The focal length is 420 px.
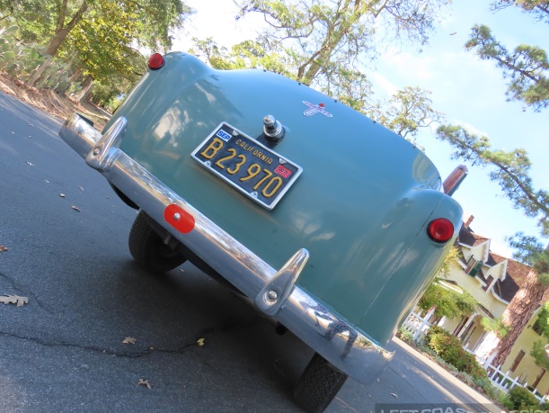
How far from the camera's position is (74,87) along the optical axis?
20.7 metres

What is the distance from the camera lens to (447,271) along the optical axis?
17.0 meters

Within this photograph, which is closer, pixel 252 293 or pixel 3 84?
pixel 252 293

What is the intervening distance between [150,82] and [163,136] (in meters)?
0.48

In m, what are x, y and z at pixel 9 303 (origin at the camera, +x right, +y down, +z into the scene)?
(-1.34, 0.49, 2.10)

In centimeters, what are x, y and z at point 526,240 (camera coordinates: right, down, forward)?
(872, 118, 1455)

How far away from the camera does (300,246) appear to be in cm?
213

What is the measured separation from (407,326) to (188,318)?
44.4 feet

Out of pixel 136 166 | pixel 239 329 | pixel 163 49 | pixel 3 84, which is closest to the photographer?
pixel 136 166

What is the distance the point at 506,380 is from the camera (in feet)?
49.8

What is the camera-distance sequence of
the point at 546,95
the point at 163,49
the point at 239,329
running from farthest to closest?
the point at 163,49
the point at 546,95
the point at 239,329

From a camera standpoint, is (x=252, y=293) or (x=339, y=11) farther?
(x=339, y=11)

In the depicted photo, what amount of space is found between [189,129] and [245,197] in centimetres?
61

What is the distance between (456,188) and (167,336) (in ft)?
7.68

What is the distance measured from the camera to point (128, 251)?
12.5 feet

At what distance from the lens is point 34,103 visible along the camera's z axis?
11597 mm

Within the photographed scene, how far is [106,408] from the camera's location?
5.66 feet

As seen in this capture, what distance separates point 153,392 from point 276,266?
840 millimetres

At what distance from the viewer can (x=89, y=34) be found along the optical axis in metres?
19.9

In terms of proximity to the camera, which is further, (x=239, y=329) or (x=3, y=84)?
(x=3, y=84)

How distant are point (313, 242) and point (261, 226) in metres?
0.28

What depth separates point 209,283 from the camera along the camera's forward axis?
4.31m

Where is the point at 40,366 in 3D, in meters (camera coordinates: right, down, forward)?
(-0.99, 0.68, 1.77)
